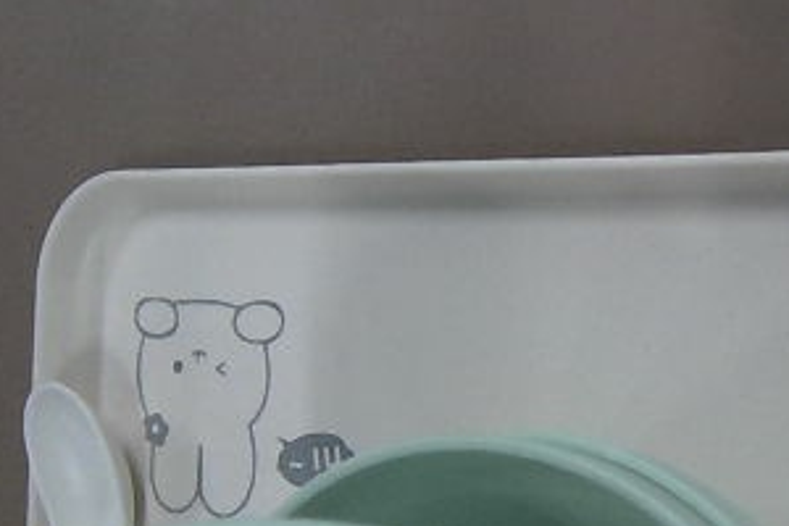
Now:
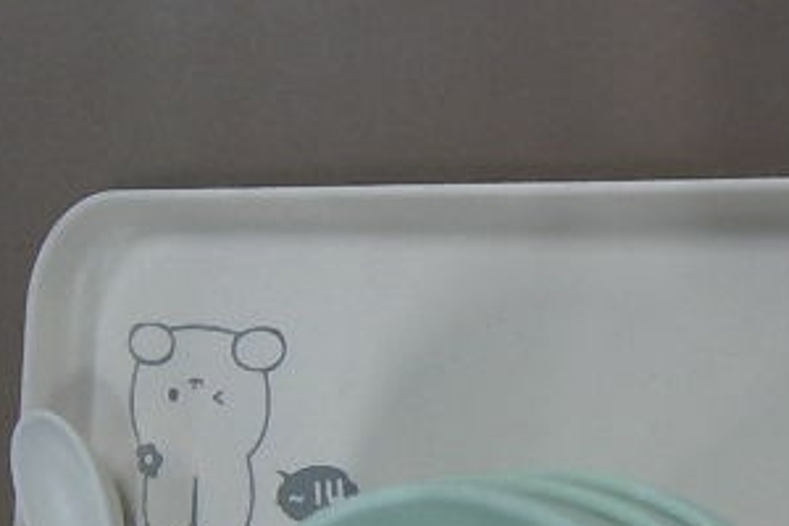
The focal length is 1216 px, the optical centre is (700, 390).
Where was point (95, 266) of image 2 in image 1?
[102, 244]
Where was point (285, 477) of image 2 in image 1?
[285, 444]
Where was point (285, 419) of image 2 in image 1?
[284, 389]
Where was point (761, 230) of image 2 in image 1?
[733, 202]
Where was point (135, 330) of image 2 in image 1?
[141, 304]
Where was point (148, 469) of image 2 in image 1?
[155, 438]
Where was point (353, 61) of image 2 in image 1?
[345, 43]
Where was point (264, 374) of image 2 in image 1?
[264, 346]
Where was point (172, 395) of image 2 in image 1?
[176, 367]
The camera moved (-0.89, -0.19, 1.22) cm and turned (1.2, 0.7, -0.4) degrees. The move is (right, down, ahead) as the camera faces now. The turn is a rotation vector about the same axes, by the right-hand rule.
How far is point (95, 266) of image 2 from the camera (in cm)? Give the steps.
Same point in image 1: (102, 244)
Lens distortion: small
Corrected for the turn = (102, 244) rotated by (-1.2, -0.7, 0.4) degrees = (86, 265)
Parallax in x = 86 - 95 = -9 px, too small to triangulate
Depth ≈ 35.4 cm
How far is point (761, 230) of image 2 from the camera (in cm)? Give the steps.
Same point in image 1: (733, 202)
Lens distortion: small
Corrected for the turn = (733, 202) rotated by (-1.2, -0.7, 0.4) degrees = (719, 228)
Parallax in x = 719 - 761 = -42 px
Pixels from centre = 719 - 700 = 19 px
Depth = (focal length · move right - pixels from centre · move ahead) / parallax = (1216 · (-0.89) - 19 · 1.22) / (-42) = (-1082.24 - 23.18) / (-42) = -1105.42 / (-42) = 26.3 cm
